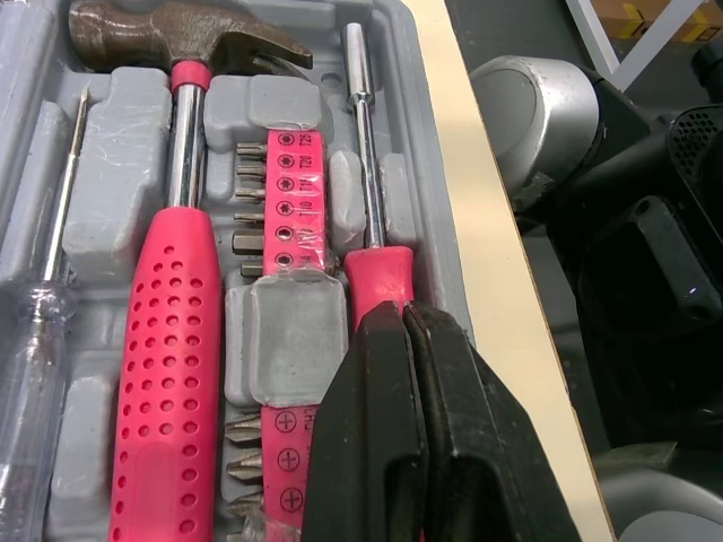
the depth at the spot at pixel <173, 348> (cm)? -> 9.2 cm
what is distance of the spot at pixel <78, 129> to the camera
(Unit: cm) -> 10.8 cm
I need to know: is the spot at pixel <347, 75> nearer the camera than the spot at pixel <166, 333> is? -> nope
